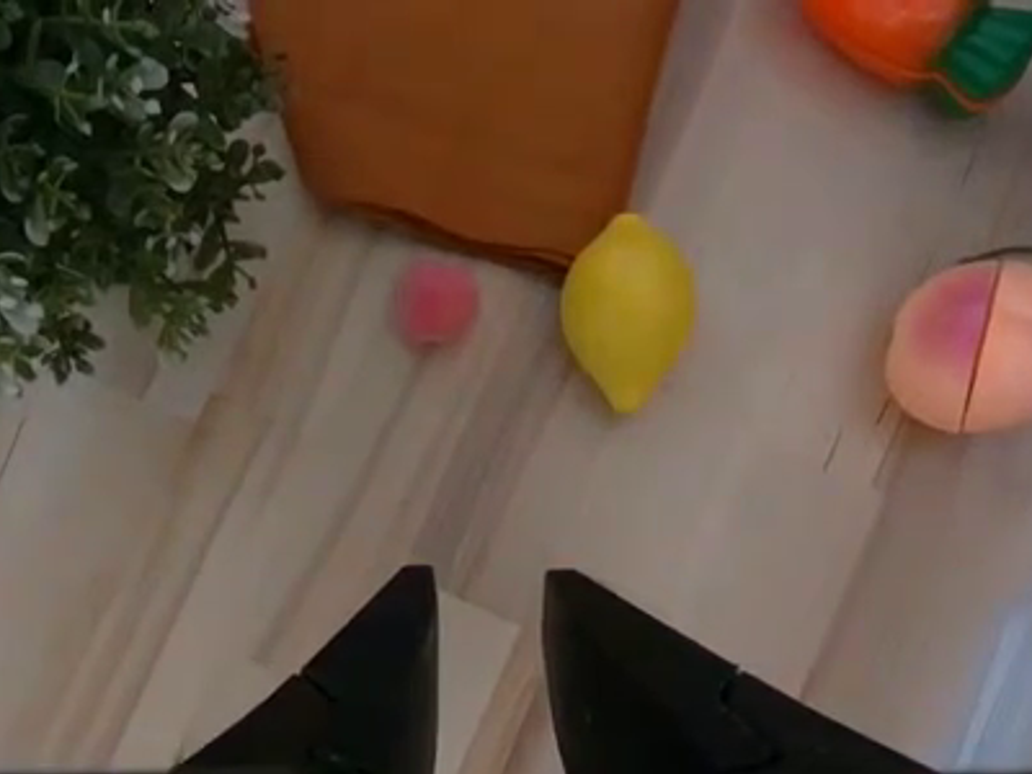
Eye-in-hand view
Q: Moving from the small yellow plastic lemon at (625, 297) to the small pink ball at (437, 300), does the horizontal pixel coordinate increase?
A: No.
Q: Always grabbing the rightmost remaining item in view, which of the small yellow plastic lemon at (625, 297) or the small pink ball at (437, 300) gets picked second?
A: The small pink ball.
